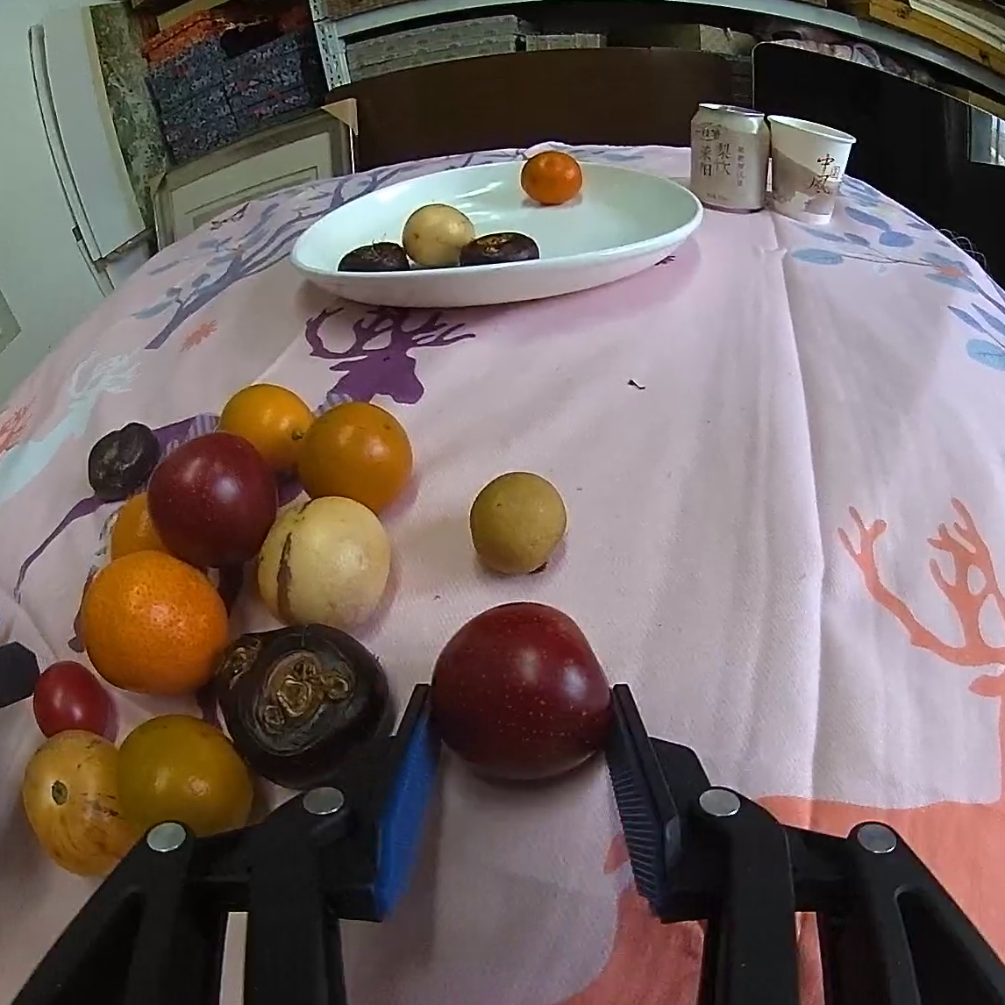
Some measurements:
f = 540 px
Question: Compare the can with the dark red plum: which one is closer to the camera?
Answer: The dark red plum

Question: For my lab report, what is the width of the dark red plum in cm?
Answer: 3.7 centimeters

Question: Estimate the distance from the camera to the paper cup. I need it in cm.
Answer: 29.1 centimeters

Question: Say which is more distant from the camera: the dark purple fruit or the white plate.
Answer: The white plate

